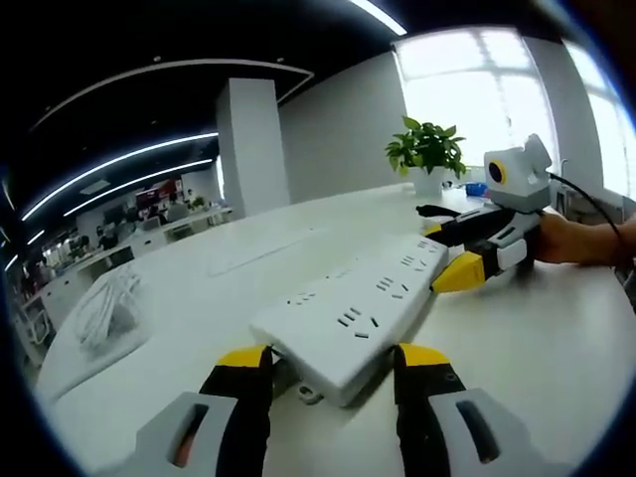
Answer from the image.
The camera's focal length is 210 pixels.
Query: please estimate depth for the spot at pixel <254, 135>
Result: 2.29m
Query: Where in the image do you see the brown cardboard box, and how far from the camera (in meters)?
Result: This image doesn't seem to have a brown cardboard box in it.
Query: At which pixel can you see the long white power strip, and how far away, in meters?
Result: <372, 298>, 0.12m
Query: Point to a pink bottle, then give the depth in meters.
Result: I can't spot any pink bottle.
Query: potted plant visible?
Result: yes
